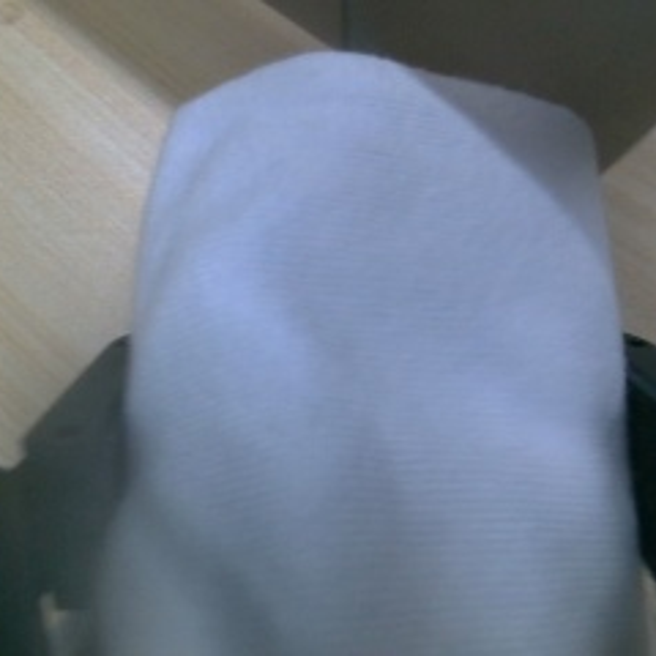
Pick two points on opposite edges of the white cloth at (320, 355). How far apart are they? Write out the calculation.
Actual size ≈ 6.9 cm
Edges: (135, 355), (621, 355)
Apparent size = 621 - 135 = 486 px
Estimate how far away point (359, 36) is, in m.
0.093
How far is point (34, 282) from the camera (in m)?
0.115
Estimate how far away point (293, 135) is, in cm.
8.8
